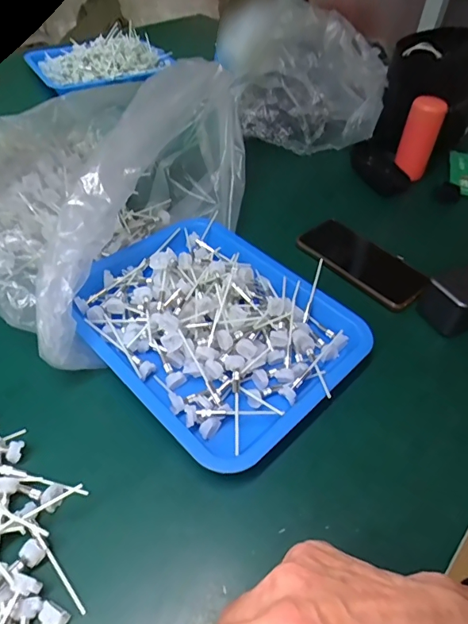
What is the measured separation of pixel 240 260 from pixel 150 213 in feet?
0.479

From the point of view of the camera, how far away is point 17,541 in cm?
32.3

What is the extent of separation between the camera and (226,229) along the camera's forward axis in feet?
1.834

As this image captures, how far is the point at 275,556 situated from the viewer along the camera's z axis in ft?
1.099

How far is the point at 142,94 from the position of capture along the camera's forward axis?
1.569 ft

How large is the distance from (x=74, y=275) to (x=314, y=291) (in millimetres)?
246

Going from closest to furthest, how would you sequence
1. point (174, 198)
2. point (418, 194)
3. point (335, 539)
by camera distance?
point (335, 539) → point (174, 198) → point (418, 194)

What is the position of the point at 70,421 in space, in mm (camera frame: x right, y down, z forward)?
(-148, 99, 408)

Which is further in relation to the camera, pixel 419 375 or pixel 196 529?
pixel 419 375

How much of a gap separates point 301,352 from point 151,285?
0.556 feet

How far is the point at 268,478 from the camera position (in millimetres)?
377

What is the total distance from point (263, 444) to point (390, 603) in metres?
0.172

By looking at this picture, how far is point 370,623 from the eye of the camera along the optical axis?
201mm

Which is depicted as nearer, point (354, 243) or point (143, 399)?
point (143, 399)

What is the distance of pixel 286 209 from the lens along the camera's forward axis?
2.595 feet

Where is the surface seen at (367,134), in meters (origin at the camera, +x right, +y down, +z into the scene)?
(0.222, -0.295, 0.728)

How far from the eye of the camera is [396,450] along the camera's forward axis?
1.322 feet

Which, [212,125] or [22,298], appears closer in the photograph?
[22,298]

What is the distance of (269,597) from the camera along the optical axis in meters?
0.216

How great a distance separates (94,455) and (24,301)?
155 millimetres

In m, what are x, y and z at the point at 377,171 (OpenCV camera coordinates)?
(0.240, -0.234, 0.733)

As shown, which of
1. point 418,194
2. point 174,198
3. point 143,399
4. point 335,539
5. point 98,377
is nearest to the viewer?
point 335,539

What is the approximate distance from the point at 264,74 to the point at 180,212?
323 mm
